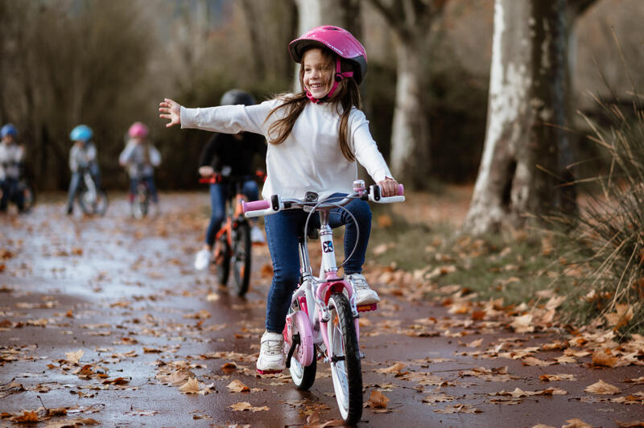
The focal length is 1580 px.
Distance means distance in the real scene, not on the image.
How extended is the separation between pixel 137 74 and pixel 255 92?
4116 millimetres

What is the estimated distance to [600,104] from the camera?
41.4 feet

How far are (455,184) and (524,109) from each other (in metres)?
42.0

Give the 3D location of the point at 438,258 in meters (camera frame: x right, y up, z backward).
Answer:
(1.38, -0.53, -18.75)

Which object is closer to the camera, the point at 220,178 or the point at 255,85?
the point at 220,178

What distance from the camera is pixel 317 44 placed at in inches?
345

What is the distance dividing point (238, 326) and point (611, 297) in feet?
11.1

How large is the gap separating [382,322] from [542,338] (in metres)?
2.32

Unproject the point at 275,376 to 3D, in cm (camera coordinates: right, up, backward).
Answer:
(-30, -107, -1041)

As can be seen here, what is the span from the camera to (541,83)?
62.4ft

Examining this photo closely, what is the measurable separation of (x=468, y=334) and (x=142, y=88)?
1641 inches

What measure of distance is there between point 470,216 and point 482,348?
8367 mm

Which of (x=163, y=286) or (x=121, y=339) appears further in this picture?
(x=163, y=286)

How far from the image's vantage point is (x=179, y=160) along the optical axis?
52.2 m

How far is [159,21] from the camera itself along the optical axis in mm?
54687

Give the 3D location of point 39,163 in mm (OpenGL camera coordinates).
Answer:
(-8767, 1559, -49000)

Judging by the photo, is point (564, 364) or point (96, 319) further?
point (96, 319)

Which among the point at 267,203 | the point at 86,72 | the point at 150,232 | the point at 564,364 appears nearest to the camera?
the point at 267,203

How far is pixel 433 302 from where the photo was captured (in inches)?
634

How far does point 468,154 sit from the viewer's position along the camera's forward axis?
199 ft

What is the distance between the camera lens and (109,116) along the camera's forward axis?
170 feet

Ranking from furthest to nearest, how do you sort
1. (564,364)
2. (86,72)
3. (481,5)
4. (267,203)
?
(481,5) > (86,72) > (564,364) > (267,203)

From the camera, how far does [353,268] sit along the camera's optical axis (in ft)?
29.6
